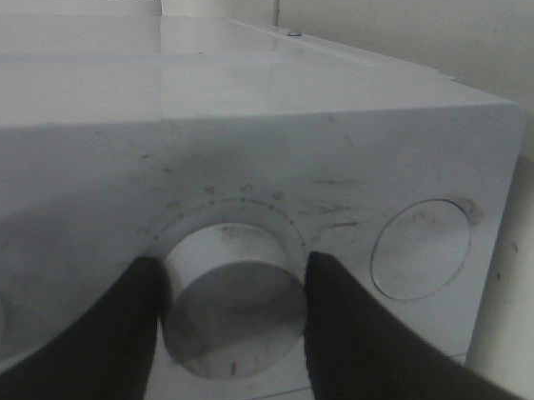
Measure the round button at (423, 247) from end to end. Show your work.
Physical span ≈ 3.5 cm
Opposite edges: (371, 274), (469, 225)
Apparent span = √((469 − 371)² + (274 − 225)²) = 110 px
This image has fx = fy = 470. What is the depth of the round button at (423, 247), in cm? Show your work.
Depth = focal length × physical span ÷ apparent span = 470 × 3.5 ÷ 110 = 15.0 cm
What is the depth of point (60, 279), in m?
0.117
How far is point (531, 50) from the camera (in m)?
0.159
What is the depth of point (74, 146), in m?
0.108
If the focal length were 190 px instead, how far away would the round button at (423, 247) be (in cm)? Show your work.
Depth = focal length × physical span ÷ apparent span = 190 × 3.5 ÷ 110 = 6.0 cm
